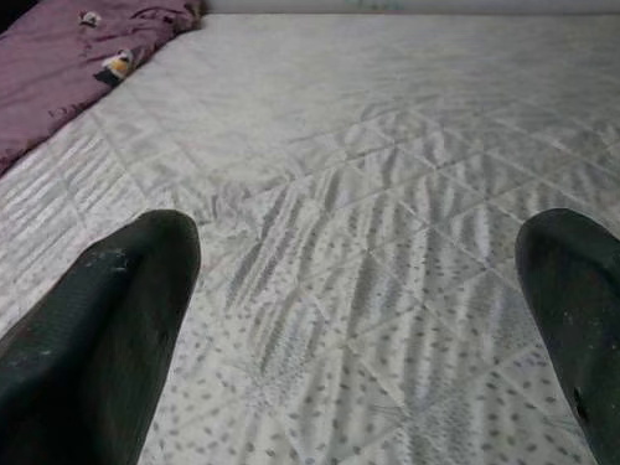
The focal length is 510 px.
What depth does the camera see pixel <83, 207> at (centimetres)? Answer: About 73.4 centimetres from the camera.
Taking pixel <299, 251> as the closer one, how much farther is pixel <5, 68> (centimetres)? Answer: Roughly 50.7 centimetres.
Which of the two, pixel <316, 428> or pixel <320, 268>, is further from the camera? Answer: Pixel <320, 268> is further away.
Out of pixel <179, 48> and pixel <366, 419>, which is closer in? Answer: Pixel <366, 419> is the nearer one.
